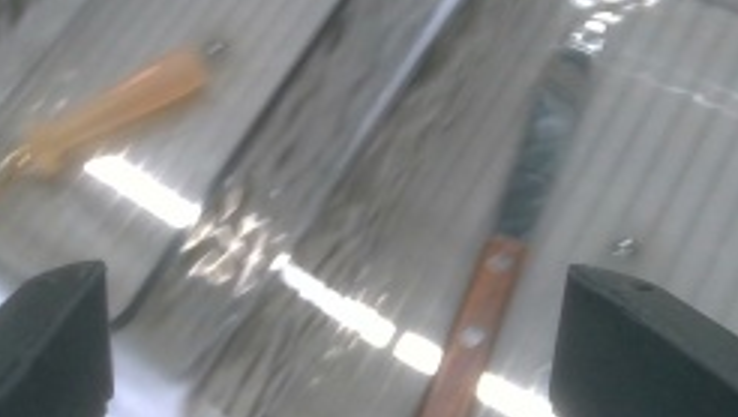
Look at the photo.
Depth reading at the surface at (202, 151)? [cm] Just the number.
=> 26.1
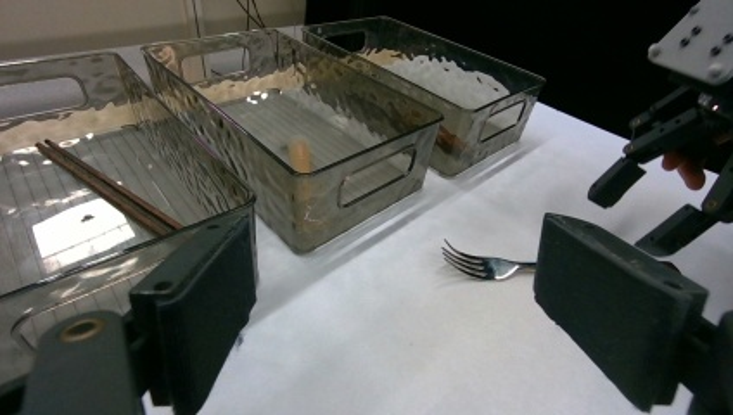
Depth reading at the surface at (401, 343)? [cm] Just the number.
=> 23.8
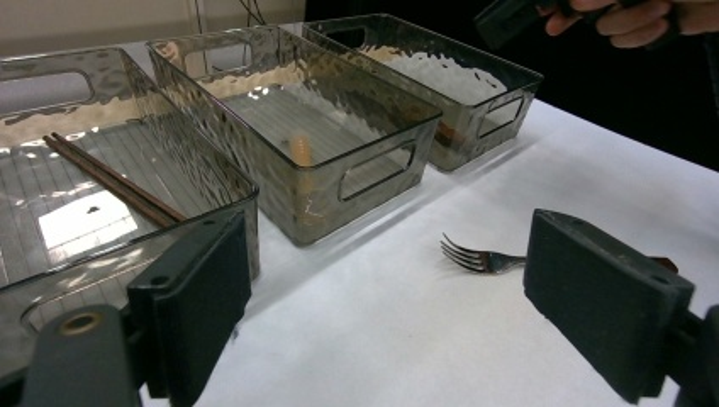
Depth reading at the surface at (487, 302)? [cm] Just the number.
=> 26.4
